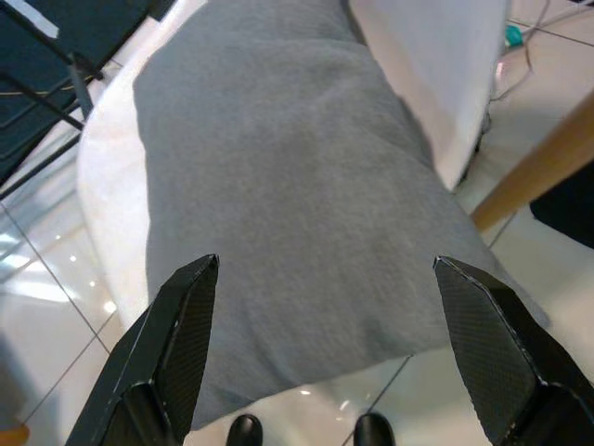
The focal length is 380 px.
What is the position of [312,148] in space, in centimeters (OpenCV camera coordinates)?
(1.1, -4.2, 22.8)

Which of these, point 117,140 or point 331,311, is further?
point 117,140

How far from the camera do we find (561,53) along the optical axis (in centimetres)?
85.2

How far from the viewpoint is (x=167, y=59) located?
386mm

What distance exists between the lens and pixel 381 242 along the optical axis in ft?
0.64

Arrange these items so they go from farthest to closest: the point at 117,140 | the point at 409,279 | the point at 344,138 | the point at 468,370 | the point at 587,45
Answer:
the point at 587,45
the point at 117,140
the point at 344,138
the point at 409,279
the point at 468,370

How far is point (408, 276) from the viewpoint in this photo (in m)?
0.19

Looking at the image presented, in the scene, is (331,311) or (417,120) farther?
(417,120)

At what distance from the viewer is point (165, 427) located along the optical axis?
0.07m

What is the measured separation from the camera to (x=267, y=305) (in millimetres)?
212

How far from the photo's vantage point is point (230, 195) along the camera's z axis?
25.0 cm

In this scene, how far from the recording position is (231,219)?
24.4cm

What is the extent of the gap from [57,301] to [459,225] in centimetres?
121.1

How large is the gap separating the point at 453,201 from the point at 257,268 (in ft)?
0.38

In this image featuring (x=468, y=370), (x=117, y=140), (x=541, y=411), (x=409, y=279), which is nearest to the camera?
(x=541, y=411)

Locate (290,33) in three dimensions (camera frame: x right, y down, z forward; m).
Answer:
(-0.002, -0.149, 0.304)

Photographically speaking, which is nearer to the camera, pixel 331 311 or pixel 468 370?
pixel 468 370

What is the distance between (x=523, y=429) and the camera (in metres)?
0.07

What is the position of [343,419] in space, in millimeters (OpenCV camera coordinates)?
(93, 372, 692)

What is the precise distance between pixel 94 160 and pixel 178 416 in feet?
1.72

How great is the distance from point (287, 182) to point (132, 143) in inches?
13.80

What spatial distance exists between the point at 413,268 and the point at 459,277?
8.9cm

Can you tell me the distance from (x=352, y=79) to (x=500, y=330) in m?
0.21
